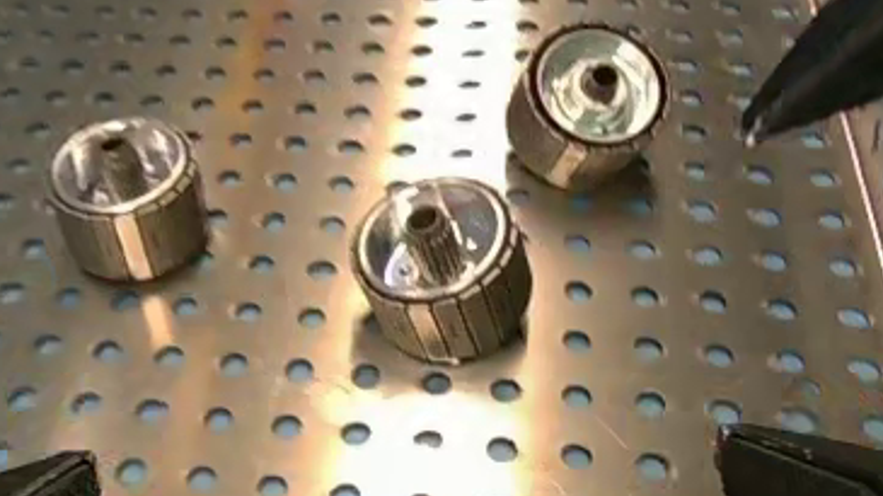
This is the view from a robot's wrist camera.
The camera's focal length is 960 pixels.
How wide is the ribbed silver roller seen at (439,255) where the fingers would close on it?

0.038 m.

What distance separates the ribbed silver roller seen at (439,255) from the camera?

0.214 m.

